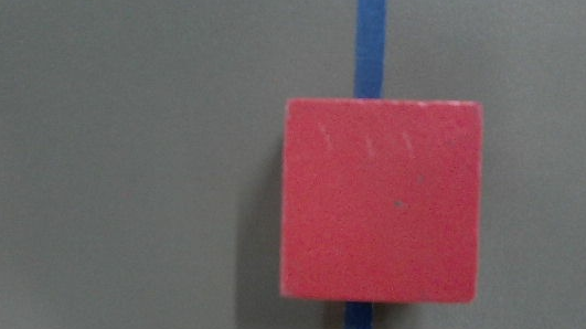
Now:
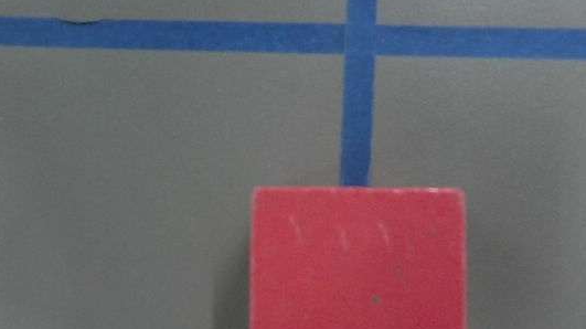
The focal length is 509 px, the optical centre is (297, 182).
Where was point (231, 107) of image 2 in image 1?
[247, 28]
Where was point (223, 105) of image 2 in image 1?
[240, 26]
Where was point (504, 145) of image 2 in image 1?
[510, 61]
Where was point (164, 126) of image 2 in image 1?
[183, 47]
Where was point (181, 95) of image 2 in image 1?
[198, 17]
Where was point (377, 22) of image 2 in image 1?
out of view
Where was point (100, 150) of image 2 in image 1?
[121, 72]
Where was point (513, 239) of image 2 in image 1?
[516, 150]
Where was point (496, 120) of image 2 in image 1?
[502, 37]
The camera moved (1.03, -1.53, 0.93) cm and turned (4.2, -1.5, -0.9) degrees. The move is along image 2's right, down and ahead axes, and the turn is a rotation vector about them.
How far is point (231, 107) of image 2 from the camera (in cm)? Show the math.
In image 1: (247, 28)
Lens distortion: small
With the camera's turn undone = (247, 28) rotated by (-4.2, 1.5, 0.9) degrees = (263, 68)
Shift in y = 68 − 107 = -39 px
Pixels from centre = 68 − 182 = -114 px
Depth = (focal length × move down − pixels from centre × move ahead) / shift = (509 × (-1.53) − (-114) × 0.93) / (-39) = (-778.77 − (-106.02)) / (-39) = -672.75 / (-39) = 17.2 cm
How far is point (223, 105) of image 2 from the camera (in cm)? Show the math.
In image 1: (240, 26)
Lens distortion: small
With the camera's turn undone = (240, 26) rotated by (-4.2, 1.5, 0.9) degrees = (257, 66)
Shift in y = 66 − 105 = -39 px
Pixels from centre = 66 − 182 = -116 px
Depth = (focal length × move down − pixels from centre × move ahead) / shift = (509 × (-1.53) − (-116) × 0.93) / (-39) = (-778.77 − (-107.88)) / (-39) = -670.89 / (-39) = 17.2 cm
